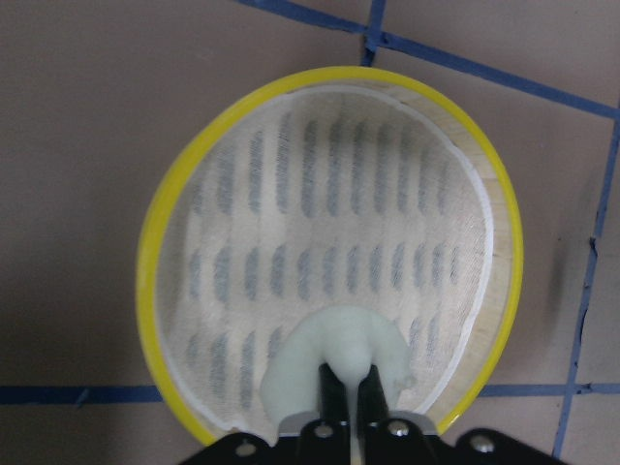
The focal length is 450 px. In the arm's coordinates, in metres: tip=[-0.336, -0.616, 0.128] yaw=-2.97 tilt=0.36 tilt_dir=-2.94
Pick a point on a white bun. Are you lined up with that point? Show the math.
White bun: at (299, 364)
Going straight down, the gripper lands at: (288, 336)
Error right in the image ≈ -0.010 m (as if seen from straight overhead; perspective puts the point's pixel right of the landing spot)
Error up in the image ≈ 0.004 m
Image right, in the arm's axes = (cos(yaw), sin(yaw)) = (cos(-2.97), sin(-2.97)) = (-0.985, -0.171)
Image up, in the arm's axes = (-sin(yaw), cos(yaw)) = (0.171, -0.985)
Move = error right × image right + error up × image up = -0.010 × (-0.985, -0.171) + 0.004 × (0.171, -0.985) = (0.011, -0.002) m
Target = tip + move = (-0.336, -0.616) + (0.011, -0.002) = (-0.325, -0.618) m
Length of the move = √(0.011² + (-0.002)²) = 0.011 m
Lined up (within 0.02 m)? 0.011 < 0.02, so yes
